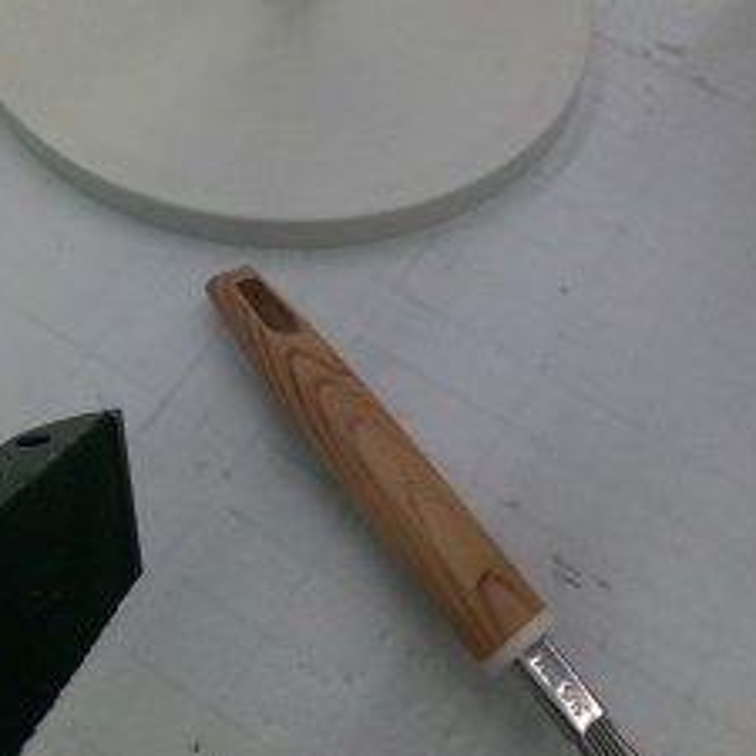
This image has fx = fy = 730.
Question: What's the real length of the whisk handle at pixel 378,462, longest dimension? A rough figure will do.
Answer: My estimate is 0.12 meters.

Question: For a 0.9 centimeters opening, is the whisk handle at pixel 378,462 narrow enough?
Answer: Nope.

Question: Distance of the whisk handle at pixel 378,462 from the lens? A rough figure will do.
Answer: Somewhere near 0.17 meters.

